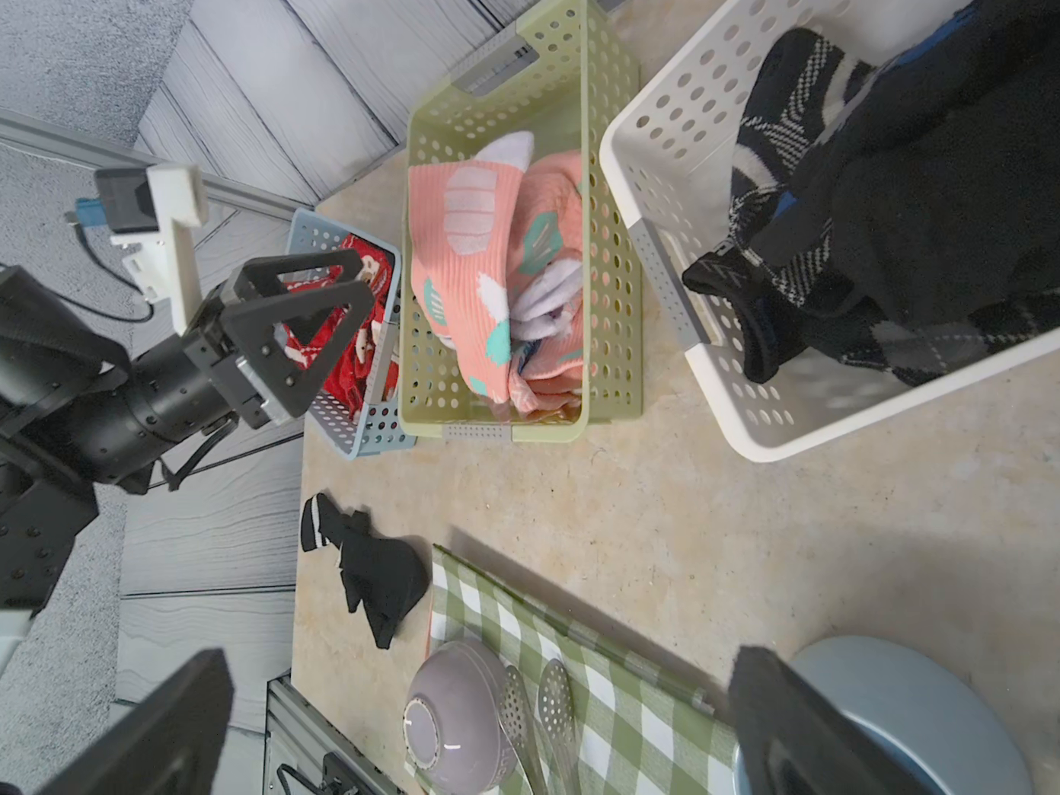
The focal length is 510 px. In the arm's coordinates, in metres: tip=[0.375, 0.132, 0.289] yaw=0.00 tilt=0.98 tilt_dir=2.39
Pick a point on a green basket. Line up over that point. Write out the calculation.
Green basket: at (552, 79)
Spot straight below the gripper: (858, 524)
Gap right in the picture ≈ -0.183 m
Gap up in the picture ≈ 0.325 m
Picture right, in the arm's axes = (cos(yaw), sin(yaw)) = (cos(0.00), sin(0.00)) = (1.000, 0.000)
Picture up, in the arm's axes = (-sin(yaw), cos(yaw)) = (0.000, 1.000)
Move = gap right × picture right + gap up × picture up = -0.183 × (1.000, 0.000) + 0.325 × (0.000, 1.000) = (-0.183, 0.325) m
Target = tip + move = (0.375, 0.132) + (-0.183, 0.325) = (0.192, 0.457) m
Length of the move = √((-0.183)² + 0.325²) = 0.373 m
Lined up before moving (within 0.02 m)? 0.373 ≥ 0.02, so no
